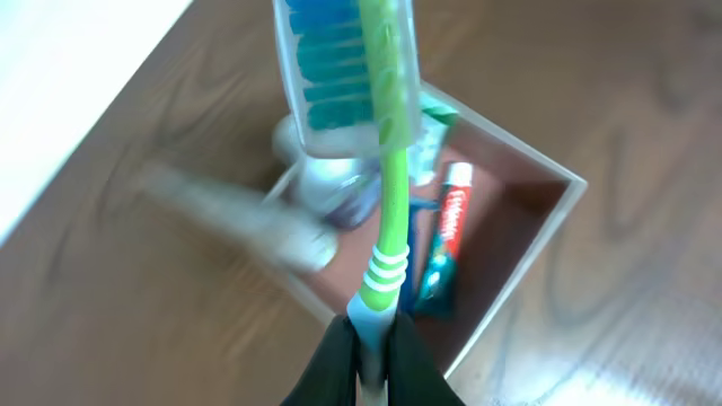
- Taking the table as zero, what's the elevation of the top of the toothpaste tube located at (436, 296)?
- 2.2 cm
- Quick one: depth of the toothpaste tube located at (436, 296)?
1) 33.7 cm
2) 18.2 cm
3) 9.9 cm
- 1
